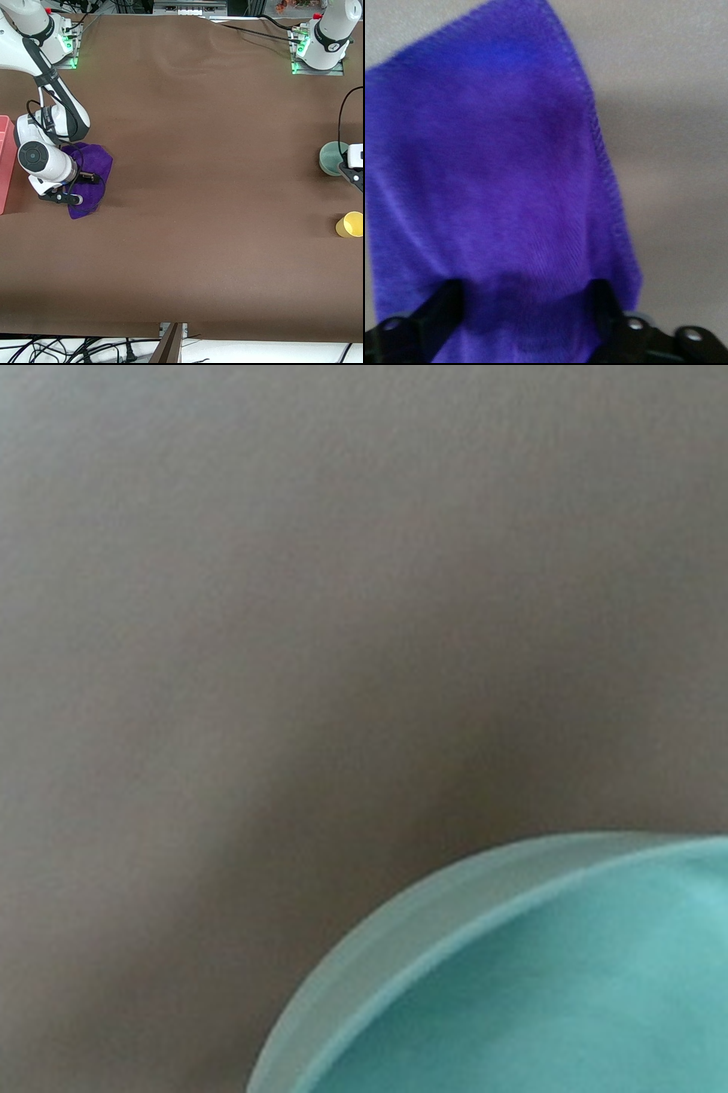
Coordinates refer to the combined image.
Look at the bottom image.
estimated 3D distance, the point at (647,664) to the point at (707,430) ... 3.6 cm
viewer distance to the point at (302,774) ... 18.2 cm
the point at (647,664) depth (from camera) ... 18.8 cm
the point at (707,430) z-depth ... 18.1 cm
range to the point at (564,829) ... 19.2 cm
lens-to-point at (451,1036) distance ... 19.7 cm
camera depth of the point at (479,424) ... 17.5 cm
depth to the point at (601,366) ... 17.6 cm
